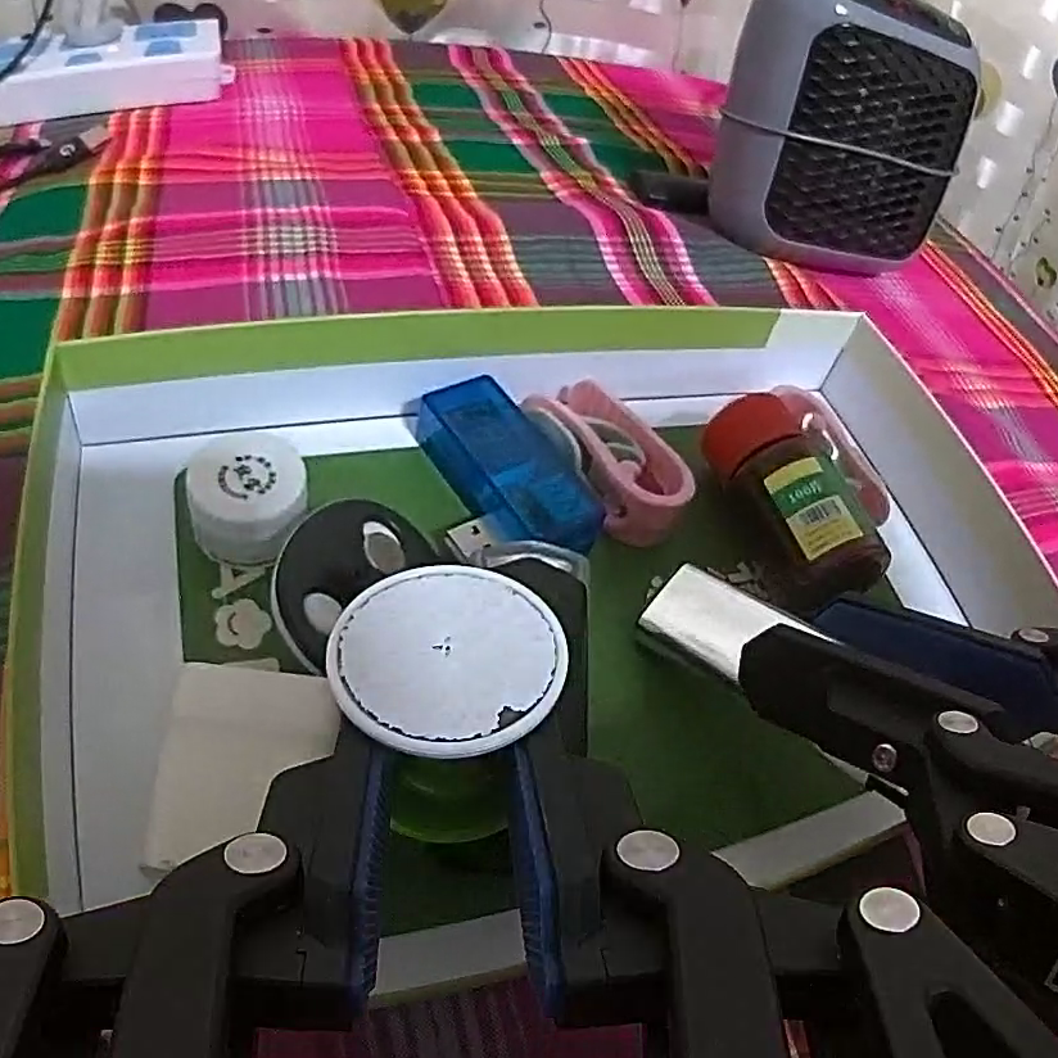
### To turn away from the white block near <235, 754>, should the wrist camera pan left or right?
Right

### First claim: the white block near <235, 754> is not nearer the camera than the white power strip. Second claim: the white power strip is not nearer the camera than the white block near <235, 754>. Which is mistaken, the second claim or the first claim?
The first claim

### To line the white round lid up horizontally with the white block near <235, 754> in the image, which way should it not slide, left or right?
Right

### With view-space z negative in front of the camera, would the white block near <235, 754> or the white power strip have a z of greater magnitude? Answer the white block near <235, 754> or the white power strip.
The white power strip

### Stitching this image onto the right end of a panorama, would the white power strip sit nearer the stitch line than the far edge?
Yes

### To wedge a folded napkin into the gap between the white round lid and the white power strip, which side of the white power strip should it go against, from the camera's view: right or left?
Right

